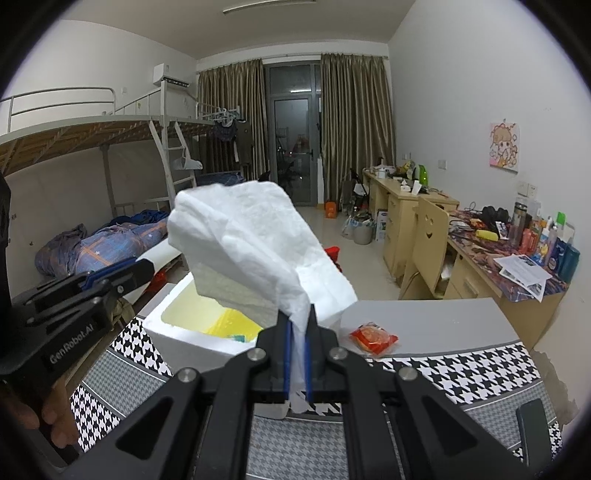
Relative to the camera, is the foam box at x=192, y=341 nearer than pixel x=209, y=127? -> yes
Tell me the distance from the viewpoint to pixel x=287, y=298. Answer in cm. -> ~9.6 cm
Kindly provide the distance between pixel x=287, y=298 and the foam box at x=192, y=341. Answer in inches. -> ~6.3 in
